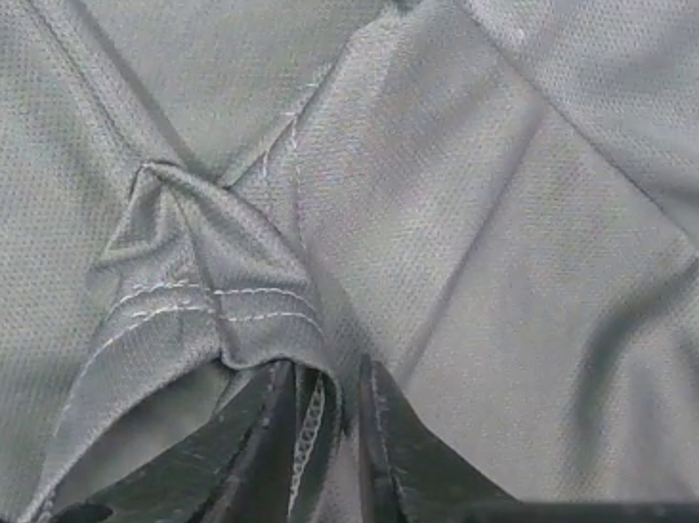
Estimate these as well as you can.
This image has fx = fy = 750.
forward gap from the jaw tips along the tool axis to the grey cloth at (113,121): 4.7 cm
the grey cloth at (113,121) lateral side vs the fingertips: Left
